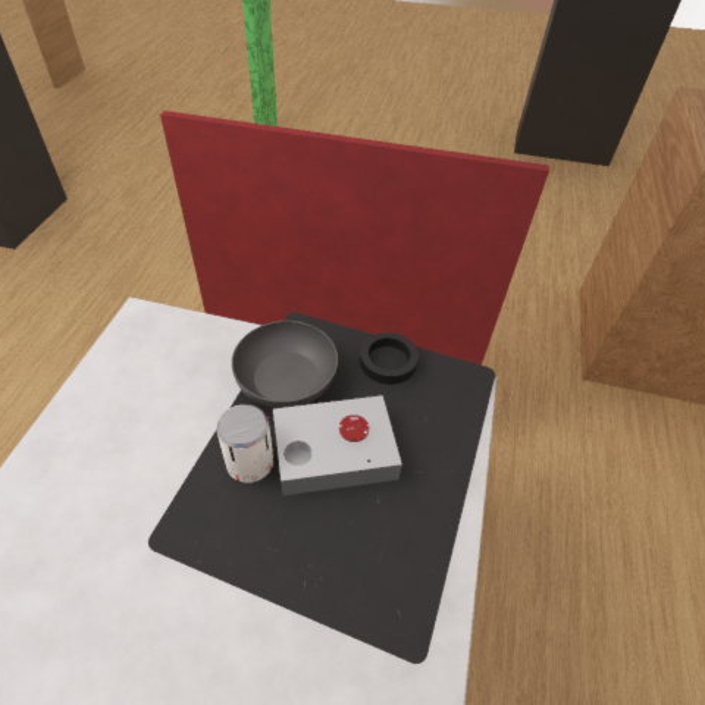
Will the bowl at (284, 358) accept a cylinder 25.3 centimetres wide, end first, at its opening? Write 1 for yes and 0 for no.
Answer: 0
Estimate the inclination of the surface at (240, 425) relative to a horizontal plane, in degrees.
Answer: about 0°
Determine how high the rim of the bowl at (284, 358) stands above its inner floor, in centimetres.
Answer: about 4.9 centimetres
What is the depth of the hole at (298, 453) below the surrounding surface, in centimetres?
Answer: about 2.5 centimetres
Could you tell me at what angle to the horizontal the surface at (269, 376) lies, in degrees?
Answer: about 0°
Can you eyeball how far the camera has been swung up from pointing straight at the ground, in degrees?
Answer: about 41°
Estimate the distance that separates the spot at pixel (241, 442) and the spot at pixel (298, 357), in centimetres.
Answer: about 27.6 centimetres
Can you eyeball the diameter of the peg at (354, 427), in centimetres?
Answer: about 4.7 centimetres
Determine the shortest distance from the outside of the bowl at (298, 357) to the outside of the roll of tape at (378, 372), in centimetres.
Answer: about 4.9 centimetres
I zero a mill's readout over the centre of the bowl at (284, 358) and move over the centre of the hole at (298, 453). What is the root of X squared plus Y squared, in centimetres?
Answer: about 18.3 centimetres
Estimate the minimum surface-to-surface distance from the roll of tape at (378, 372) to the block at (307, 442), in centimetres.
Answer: about 6.1 centimetres
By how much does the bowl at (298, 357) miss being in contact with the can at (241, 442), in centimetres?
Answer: about 4.9 centimetres
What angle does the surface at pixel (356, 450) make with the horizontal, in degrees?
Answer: about 1°
